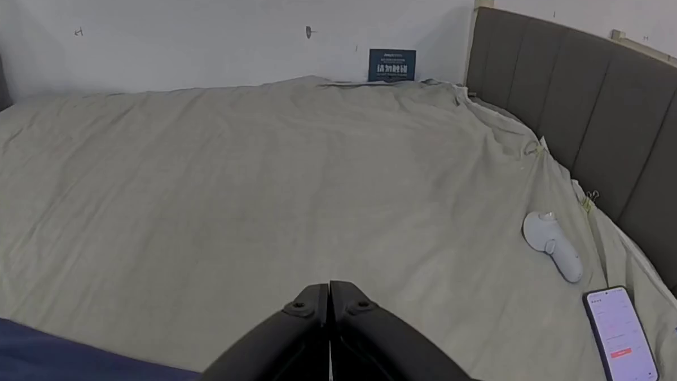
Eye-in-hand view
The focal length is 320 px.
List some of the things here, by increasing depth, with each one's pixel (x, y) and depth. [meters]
1. white handheld controller: [542, 231]; 0.409 m
2. dark blue sign: [385, 65]; 1.159 m

